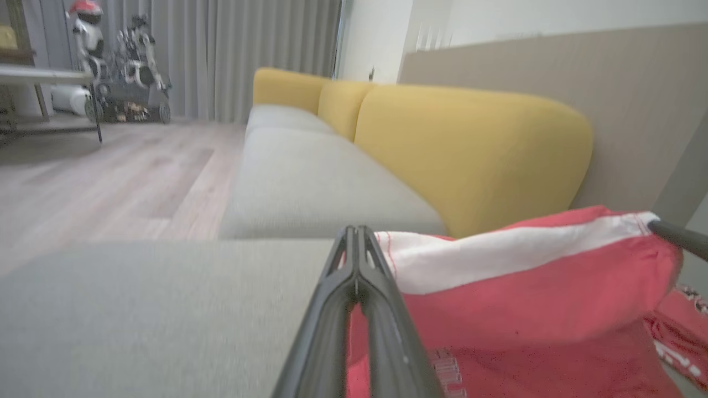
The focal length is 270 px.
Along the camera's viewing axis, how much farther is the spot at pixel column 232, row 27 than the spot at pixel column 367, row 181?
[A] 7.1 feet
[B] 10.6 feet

A

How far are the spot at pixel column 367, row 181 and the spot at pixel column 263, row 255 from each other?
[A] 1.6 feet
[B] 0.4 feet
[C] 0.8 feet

A

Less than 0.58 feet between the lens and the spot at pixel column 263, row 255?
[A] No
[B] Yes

A

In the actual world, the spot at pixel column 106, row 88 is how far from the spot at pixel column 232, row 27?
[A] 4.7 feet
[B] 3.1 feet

A

